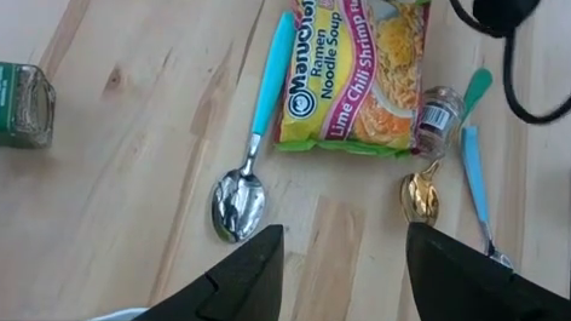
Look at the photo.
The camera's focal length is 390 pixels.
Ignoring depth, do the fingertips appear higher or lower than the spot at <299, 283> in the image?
The fingertips are higher in the image.

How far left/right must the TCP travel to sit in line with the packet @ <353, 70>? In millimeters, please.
It comes to 21mm to the right.

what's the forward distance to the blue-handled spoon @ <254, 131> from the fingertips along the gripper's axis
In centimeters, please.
Still 19.3cm.

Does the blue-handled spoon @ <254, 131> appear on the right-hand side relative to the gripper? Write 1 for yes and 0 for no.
0

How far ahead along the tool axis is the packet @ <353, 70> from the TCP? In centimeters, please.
About 20.7cm along the axis.

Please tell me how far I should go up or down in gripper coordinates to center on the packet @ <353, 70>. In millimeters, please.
It's 25mm up in the gripper's frame.

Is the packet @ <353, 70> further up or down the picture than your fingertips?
In the picture, the packet @ <353, 70> appears further up.

